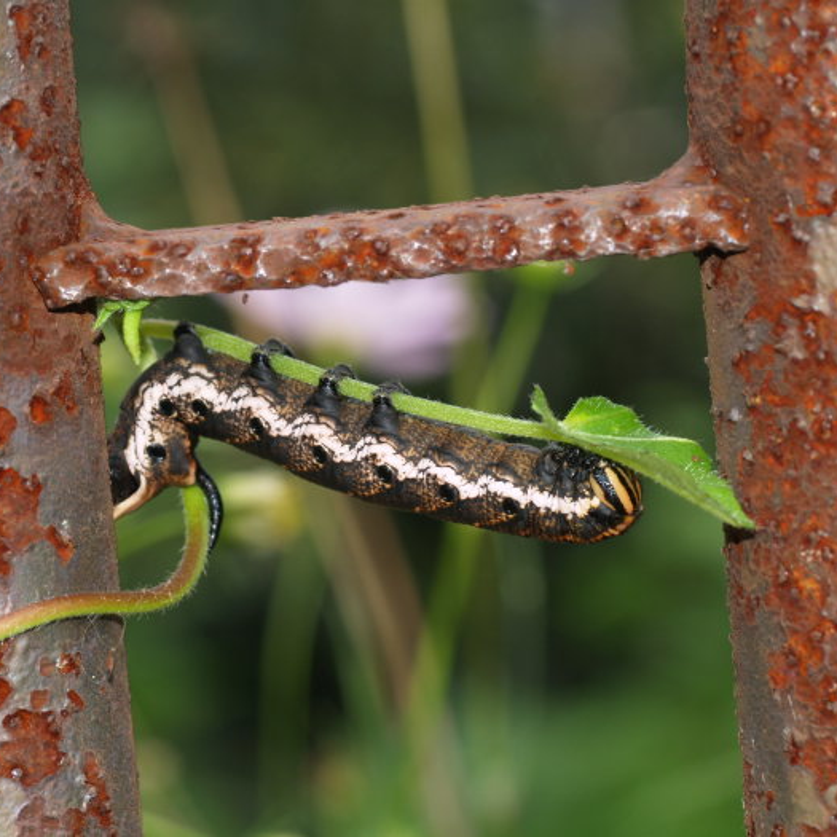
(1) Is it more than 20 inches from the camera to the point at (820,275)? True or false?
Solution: false
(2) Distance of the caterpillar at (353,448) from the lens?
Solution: roughly 12.0 inches
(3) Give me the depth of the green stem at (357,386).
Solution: roughly 10.7 inches
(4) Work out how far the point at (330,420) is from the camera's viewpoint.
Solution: roughly 11.8 inches
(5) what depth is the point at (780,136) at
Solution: roughly 8.9 inches
